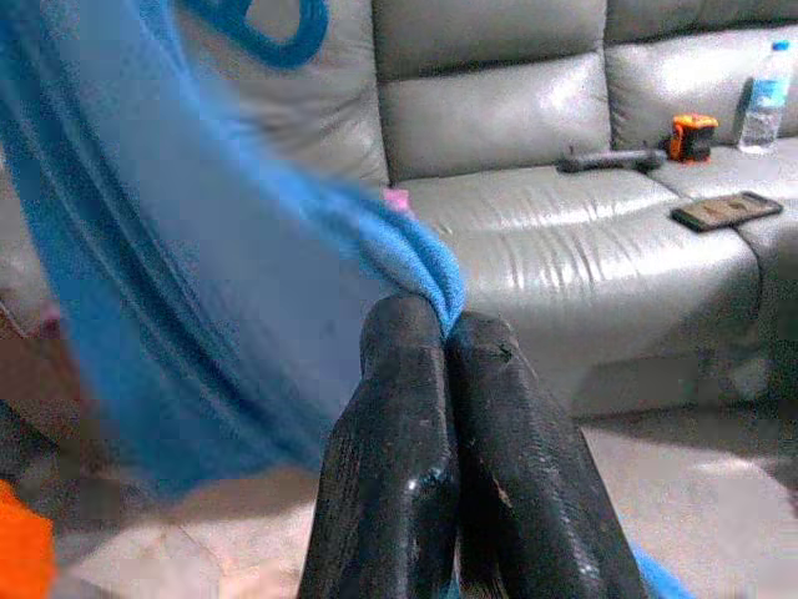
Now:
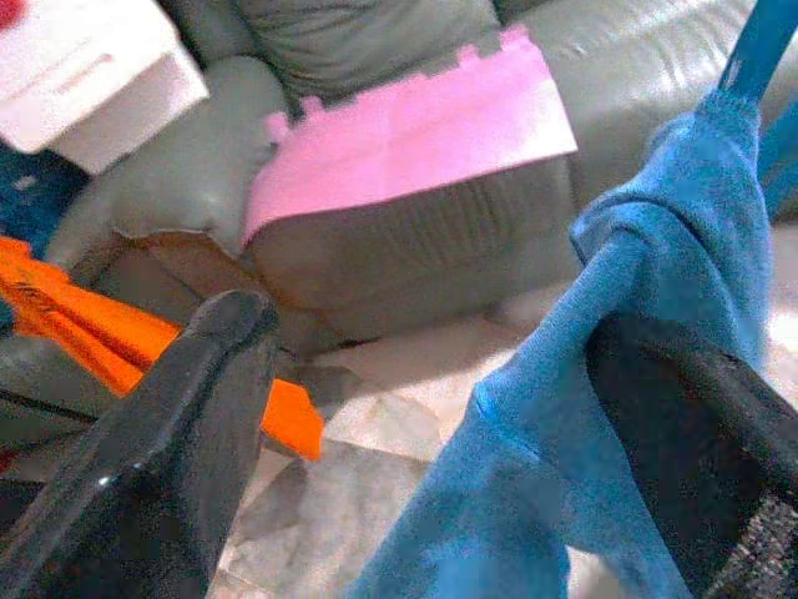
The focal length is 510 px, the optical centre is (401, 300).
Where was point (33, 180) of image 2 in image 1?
out of view
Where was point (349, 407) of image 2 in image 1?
[123, 538]
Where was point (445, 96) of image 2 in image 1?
hidden
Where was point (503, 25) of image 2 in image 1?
[391, 184]
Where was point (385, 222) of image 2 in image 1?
hidden
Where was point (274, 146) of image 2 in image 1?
hidden
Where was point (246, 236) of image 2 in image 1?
[51, 318]
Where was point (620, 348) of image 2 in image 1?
on the gripper
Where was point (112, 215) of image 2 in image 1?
out of view
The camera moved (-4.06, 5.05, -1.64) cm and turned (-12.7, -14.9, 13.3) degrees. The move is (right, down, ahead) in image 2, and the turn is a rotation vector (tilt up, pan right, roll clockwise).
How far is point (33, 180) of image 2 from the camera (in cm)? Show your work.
Match in image 1: out of view, so can't triangulate
Depth by eye: about 97.1 cm
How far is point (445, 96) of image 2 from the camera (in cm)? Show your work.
Match in image 1: hidden, so can't triangulate
Depth by eye: about 88.0 cm
